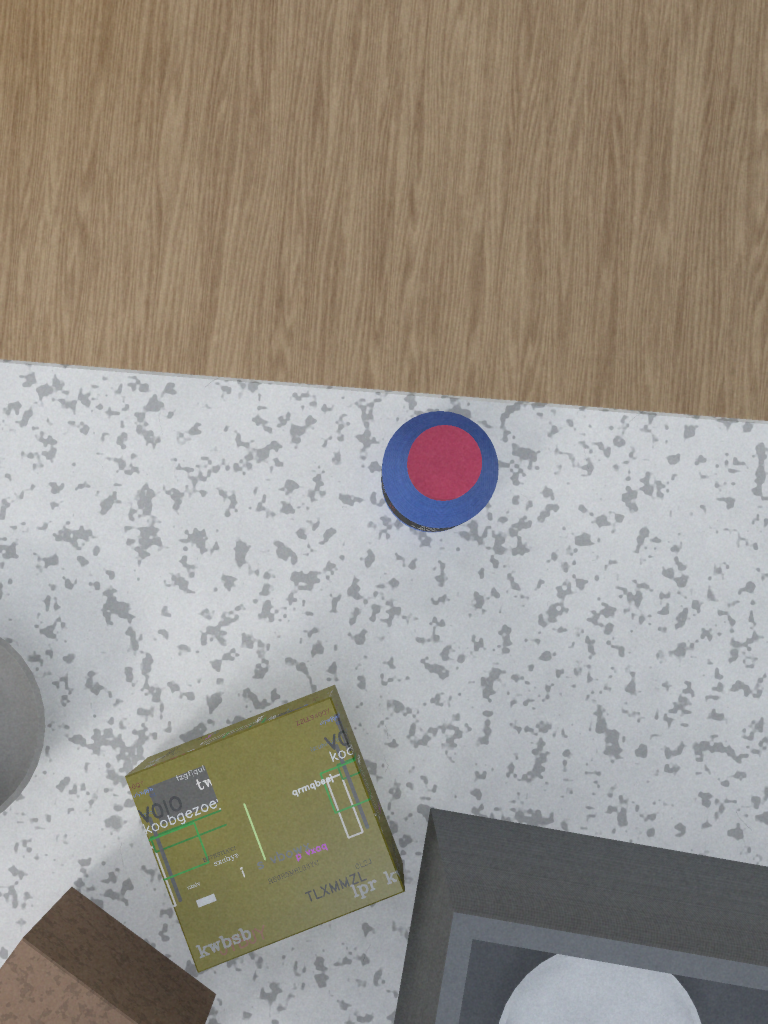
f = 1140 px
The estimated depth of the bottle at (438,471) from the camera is 18.1 in.
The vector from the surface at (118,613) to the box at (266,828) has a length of 5.2 in.
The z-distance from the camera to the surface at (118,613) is 22.3 in.
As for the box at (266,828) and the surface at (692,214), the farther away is the surface at (692,214).
